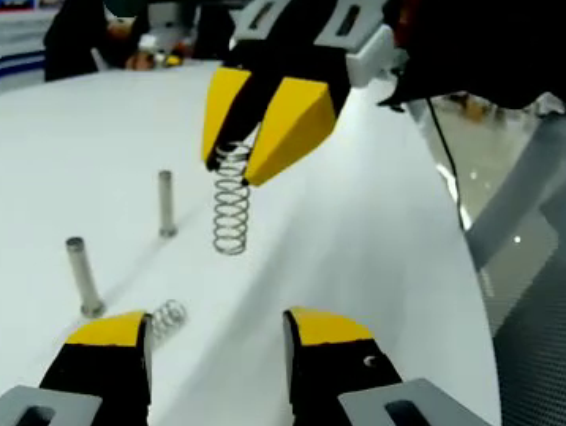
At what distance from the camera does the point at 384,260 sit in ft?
0.93

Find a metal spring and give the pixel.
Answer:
(231, 200)

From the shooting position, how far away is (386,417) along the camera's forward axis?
59mm

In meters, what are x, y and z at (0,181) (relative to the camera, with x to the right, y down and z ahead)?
(-0.337, -0.025, 0.299)

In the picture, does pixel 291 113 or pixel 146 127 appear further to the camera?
pixel 146 127

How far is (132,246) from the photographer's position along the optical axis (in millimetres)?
255

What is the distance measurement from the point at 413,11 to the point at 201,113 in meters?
0.54

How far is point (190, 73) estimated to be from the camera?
44.44 inches

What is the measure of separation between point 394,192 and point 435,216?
6.5 cm

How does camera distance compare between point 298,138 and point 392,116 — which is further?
point 392,116

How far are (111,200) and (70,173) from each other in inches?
3.72

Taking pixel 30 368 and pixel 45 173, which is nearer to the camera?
pixel 30 368

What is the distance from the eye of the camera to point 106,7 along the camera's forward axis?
3.455ft

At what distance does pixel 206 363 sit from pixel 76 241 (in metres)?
0.10

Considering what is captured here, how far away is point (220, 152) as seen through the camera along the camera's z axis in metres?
0.14

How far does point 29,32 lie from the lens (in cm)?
152.5

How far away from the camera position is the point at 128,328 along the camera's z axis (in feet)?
0.30

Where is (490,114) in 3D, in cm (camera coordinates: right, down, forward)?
(320.0, -125.5, 417.9)
